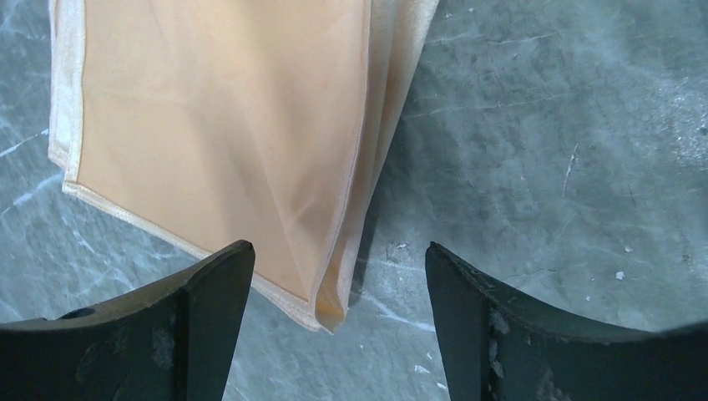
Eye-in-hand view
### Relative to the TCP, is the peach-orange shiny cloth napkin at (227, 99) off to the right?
no

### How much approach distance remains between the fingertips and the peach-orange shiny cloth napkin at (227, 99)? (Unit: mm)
86 mm

